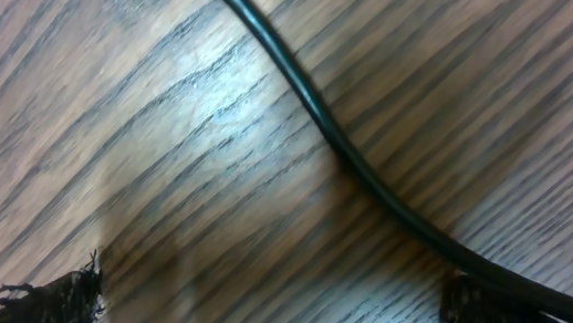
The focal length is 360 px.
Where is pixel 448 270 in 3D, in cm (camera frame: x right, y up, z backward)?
(4.4, -3.0, -9.9)

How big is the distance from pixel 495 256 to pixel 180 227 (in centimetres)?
8.6

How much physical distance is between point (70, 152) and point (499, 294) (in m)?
0.114

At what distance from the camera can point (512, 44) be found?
87 millimetres

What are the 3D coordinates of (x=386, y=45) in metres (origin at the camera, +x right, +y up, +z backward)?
(0.025, 0.029, -0.089)

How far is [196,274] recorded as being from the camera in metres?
0.103

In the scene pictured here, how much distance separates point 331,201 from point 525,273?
2.21 inches

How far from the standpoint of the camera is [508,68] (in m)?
0.088

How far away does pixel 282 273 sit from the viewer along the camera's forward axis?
102 mm

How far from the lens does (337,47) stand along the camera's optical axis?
89mm

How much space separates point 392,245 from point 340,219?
0.052 feet

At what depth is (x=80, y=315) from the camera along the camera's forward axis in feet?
0.281

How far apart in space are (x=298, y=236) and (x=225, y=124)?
0.119ft

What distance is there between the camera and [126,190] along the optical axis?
100 mm

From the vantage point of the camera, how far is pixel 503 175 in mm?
93

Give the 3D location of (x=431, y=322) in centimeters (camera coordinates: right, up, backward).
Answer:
(4.1, -4.6, -10.2)

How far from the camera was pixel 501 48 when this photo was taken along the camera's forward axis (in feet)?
0.287

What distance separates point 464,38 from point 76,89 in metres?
0.101
